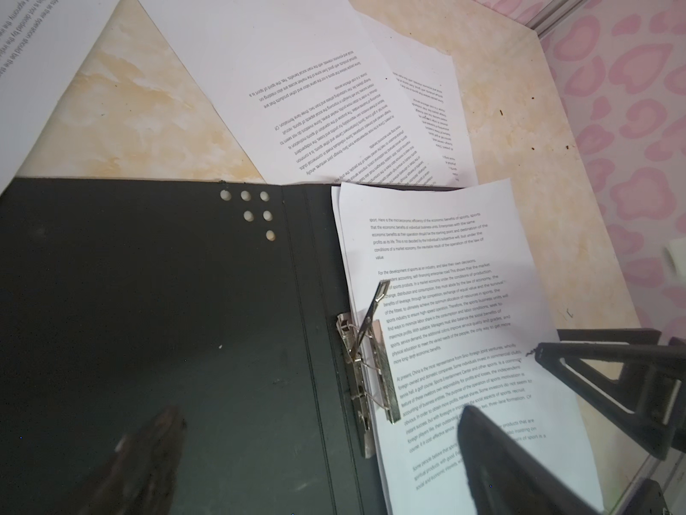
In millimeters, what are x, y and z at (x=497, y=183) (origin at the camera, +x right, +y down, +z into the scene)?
(197, -89, 393)

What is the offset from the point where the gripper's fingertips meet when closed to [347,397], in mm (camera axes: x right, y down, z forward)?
(12, 49, 127)

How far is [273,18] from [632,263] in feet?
2.390

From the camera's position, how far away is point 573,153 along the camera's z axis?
573 millimetres

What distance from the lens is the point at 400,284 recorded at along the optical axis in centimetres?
26.7

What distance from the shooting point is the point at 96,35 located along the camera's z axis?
0.181m

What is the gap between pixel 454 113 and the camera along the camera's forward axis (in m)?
0.390

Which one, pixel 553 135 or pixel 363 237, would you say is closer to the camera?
pixel 363 237

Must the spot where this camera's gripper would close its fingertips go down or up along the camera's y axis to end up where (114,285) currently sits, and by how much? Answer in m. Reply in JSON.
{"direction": "up", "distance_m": 0.035}

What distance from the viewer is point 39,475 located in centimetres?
12.5

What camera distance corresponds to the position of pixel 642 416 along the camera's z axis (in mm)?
207

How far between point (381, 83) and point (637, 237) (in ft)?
1.917

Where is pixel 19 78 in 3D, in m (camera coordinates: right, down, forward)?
(-0.192, -0.099, 0.153)

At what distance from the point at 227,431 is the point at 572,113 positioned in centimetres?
80.3

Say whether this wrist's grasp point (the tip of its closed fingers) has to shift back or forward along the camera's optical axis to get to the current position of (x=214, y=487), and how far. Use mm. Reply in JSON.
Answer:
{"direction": "forward", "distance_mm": 69}

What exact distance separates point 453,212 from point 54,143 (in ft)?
1.123

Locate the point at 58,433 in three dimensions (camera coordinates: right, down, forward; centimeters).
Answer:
(-14.3, 8.2, 13.2)

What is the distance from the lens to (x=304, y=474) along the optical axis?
0.191 meters

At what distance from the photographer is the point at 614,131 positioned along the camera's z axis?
0.591 meters

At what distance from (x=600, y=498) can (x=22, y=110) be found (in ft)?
1.927

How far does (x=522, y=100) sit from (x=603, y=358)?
0.438 metres

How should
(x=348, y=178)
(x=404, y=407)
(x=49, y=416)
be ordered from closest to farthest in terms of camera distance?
(x=49, y=416), (x=404, y=407), (x=348, y=178)

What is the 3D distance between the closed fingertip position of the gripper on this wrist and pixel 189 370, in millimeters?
113

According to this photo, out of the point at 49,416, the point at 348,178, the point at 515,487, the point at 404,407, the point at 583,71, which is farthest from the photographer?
the point at 583,71

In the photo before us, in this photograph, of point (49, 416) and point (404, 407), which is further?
point (404, 407)

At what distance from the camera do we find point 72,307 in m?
0.144
